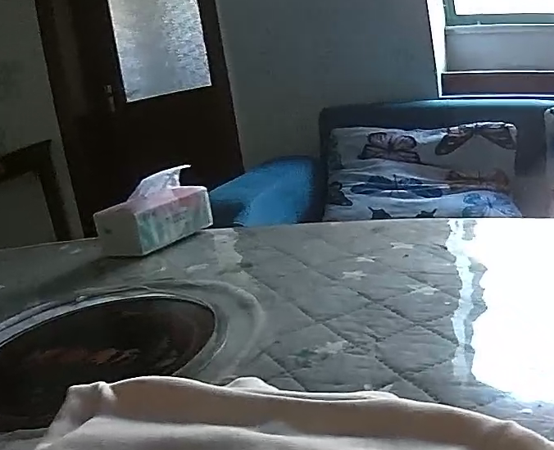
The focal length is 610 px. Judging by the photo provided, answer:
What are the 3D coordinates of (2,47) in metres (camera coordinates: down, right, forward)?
(-0.907, -1.268, 2.629)

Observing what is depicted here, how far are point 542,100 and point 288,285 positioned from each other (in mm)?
1766

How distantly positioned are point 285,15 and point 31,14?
1196 mm

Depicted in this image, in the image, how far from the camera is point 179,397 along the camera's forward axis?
1.010 ft

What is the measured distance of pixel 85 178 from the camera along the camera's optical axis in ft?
8.961

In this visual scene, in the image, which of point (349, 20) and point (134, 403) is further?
point (349, 20)

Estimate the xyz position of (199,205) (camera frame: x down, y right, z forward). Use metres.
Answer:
(-0.026, -0.096, 0.766)

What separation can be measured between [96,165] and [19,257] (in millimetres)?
2026

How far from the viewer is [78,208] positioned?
2716 mm

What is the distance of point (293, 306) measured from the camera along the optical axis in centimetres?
48.6

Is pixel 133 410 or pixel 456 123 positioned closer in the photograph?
pixel 133 410

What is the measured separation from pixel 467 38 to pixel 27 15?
1932mm

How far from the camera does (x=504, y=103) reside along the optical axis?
1.889 metres

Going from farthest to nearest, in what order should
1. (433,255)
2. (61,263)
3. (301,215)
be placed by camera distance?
(301,215) → (61,263) → (433,255)

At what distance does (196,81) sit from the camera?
8.797 feet

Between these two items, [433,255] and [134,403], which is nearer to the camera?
[134,403]

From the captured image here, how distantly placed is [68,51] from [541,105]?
1987mm

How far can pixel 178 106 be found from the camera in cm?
261.6

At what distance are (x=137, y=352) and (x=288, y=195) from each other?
1354mm

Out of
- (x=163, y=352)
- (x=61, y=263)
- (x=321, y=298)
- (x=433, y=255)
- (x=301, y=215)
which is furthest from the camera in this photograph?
(x=301, y=215)

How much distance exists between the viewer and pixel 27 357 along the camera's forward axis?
0.483 m

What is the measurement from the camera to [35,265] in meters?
0.782

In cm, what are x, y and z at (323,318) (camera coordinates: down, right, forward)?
(7.0, 3.5, 45.7)
